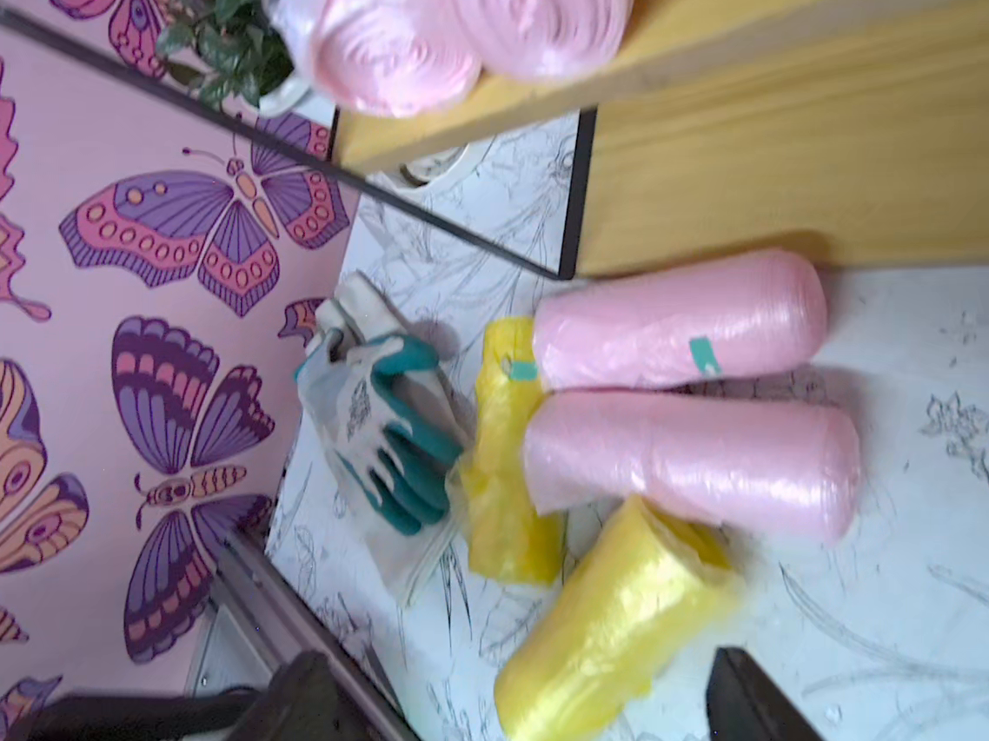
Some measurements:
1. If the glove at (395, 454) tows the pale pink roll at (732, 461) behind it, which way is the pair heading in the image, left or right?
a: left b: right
a
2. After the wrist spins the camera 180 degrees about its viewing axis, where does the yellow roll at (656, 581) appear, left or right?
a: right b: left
b
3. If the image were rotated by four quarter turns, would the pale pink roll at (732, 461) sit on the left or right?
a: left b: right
b
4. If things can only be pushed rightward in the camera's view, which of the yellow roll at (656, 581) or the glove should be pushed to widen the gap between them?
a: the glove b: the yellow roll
b
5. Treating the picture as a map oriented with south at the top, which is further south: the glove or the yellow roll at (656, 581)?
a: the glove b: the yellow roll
a
